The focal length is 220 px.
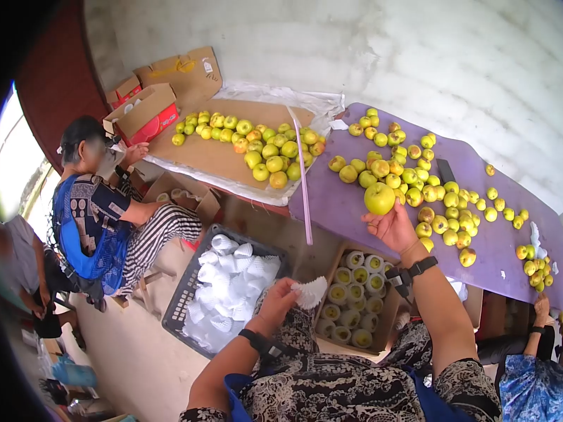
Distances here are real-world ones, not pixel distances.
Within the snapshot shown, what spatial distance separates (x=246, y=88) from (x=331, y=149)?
80.0 cm

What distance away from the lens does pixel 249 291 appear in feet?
2.45

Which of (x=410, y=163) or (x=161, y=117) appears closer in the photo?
(x=410, y=163)

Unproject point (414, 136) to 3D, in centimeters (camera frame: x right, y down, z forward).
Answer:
(68.7, -40.5, 93.2)

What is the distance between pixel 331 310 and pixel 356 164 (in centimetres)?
58.5

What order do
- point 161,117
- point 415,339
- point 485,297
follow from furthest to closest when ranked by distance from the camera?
1. point 161,117
2. point 485,297
3. point 415,339

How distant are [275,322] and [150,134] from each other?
1155mm

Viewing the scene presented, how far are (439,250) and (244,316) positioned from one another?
736 mm

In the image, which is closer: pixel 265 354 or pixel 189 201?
pixel 265 354

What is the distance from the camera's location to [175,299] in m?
0.69

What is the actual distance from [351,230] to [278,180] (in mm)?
299

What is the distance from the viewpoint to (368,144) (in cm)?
89.1

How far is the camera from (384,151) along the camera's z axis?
0.86m

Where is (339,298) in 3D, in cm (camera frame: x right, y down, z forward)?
(22.0, 34.0, 77.2)

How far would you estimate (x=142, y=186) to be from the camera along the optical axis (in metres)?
1.25

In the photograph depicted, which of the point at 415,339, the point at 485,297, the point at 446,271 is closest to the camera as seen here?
the point at 415,339

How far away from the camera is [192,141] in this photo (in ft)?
3.24

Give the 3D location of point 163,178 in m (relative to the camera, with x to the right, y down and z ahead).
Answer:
(-0.715, -0.197, 1.144)

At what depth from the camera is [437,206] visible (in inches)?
26.52

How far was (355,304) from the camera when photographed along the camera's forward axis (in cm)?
81.5

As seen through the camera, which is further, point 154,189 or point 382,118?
point 154,189

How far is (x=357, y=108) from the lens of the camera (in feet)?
3.46

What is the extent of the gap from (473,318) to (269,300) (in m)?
0.92
